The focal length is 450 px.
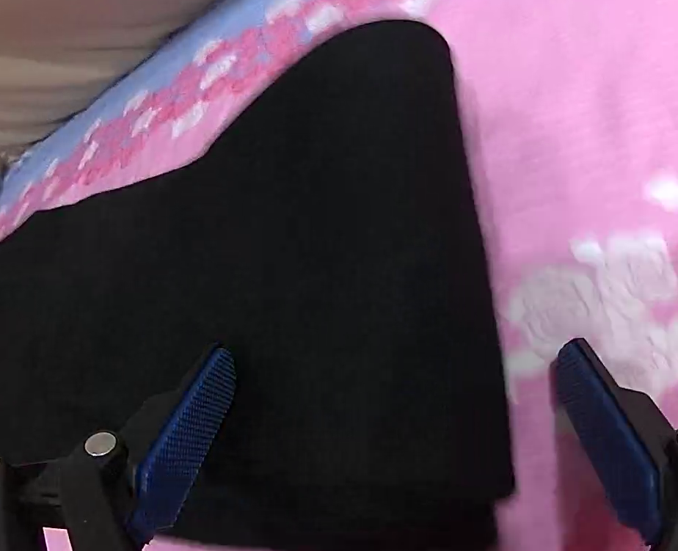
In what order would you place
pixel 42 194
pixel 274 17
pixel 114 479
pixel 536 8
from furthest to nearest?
pixel 42 194 > pixel 274 17 > pixel 536 8 > pixel 114 479

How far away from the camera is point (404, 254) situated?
0.152m

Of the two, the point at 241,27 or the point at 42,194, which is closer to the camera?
the point at 241,27

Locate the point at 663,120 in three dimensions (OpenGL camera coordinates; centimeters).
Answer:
(12.1, 5.6, -13.1)

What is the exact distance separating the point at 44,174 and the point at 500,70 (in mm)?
603

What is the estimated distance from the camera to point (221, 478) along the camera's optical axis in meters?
0.153

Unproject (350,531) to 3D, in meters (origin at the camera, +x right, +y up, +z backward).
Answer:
(0.001, -0.082, -0.128)

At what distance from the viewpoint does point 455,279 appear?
0.144 m

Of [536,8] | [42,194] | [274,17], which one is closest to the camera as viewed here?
[536,8]

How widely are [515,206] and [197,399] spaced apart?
0.402ft

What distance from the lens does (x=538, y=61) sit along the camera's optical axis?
0.175m

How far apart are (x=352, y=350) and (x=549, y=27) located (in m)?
0.178

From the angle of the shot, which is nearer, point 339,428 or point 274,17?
point 339,428

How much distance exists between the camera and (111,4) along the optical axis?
0.378 m

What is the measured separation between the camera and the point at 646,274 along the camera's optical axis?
116 millimetres

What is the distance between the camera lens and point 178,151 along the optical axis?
0.314 m

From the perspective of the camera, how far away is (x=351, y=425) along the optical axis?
13.7cm

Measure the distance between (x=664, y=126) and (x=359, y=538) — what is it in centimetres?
17.9

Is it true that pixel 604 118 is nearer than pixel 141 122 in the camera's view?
Yes

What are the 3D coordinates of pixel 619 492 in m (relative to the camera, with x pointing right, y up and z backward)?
(0.056, -0.047, -0.073)

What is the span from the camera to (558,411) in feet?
0.382

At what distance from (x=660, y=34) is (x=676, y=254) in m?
0.114

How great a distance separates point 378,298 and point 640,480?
3.95 inches
